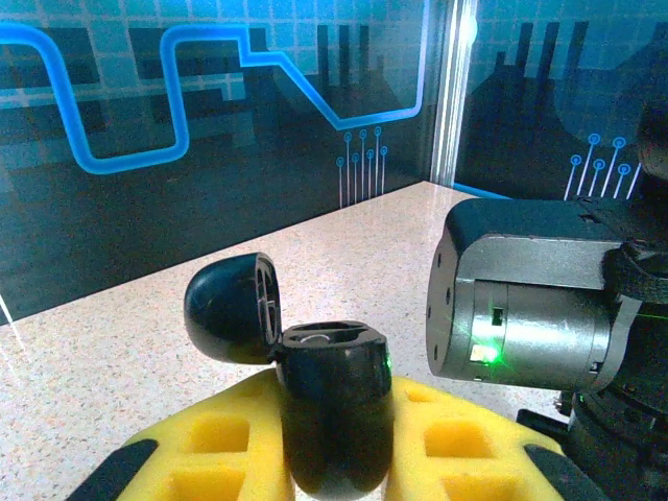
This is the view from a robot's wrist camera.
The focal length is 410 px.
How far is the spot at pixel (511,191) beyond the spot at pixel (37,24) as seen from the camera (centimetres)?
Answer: 40.7 cm
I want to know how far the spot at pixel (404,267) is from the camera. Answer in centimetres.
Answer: 55.2 cm
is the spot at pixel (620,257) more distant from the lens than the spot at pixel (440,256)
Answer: no
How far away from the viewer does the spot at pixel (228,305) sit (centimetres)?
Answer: 6.7 cm
